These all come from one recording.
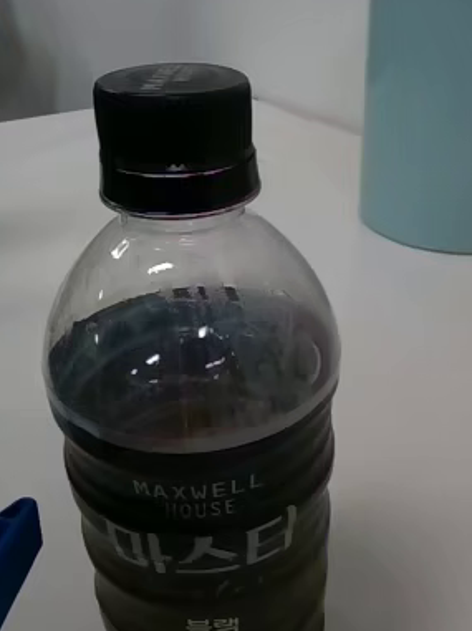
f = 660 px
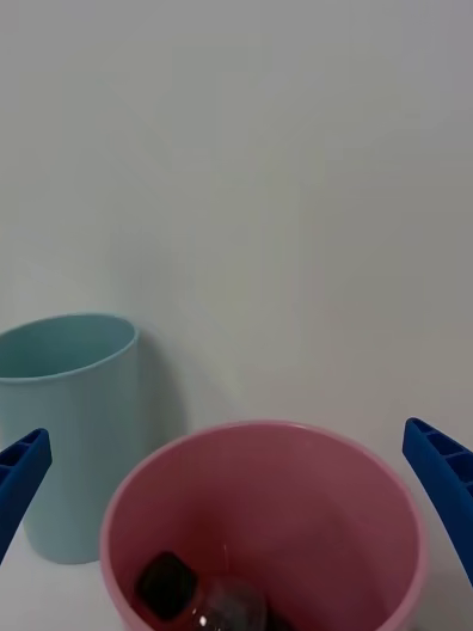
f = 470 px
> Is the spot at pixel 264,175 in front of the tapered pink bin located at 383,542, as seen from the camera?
Nope.
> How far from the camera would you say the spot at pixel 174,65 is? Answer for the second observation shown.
40.4 cm.
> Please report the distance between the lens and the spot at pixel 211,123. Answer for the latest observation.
I'd estimate 39.7 cm.
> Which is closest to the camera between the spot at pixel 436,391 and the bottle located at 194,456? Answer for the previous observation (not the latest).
the bottle located at 194,456
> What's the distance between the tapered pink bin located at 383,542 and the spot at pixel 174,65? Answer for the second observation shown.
Looks like 40.0 cm.
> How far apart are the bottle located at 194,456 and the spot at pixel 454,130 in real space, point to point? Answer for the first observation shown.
Estimated: 36.6 cm.
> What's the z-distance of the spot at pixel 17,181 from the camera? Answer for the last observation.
The depth is 63.6 cm.
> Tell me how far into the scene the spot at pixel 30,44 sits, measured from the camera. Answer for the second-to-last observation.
162.2 cm.
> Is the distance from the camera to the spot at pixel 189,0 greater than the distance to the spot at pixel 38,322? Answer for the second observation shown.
Nope.
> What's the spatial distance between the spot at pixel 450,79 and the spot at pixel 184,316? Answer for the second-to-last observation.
approx 35.5 cm
